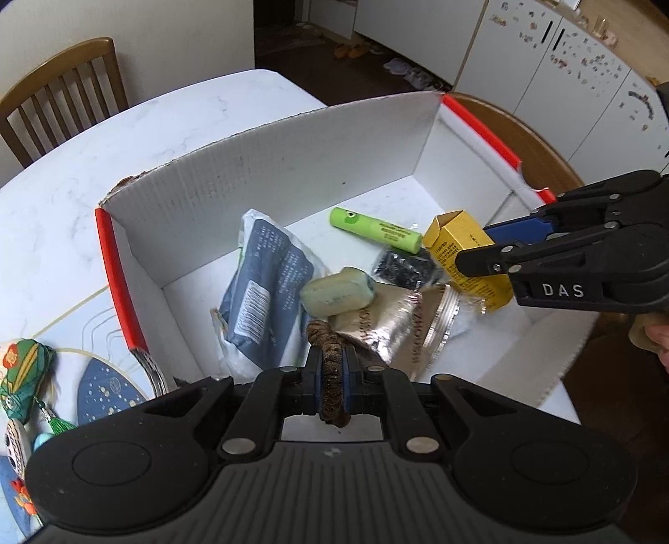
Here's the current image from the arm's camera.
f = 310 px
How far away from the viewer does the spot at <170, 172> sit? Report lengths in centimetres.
16.0 cm.
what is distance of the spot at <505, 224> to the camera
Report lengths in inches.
7.6 in.
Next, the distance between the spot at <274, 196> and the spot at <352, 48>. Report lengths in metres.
2.436 m.
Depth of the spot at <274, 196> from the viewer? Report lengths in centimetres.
23.4 cm.
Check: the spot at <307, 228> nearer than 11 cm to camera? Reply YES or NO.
NO.
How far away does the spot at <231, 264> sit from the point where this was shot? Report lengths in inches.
9.9 in.
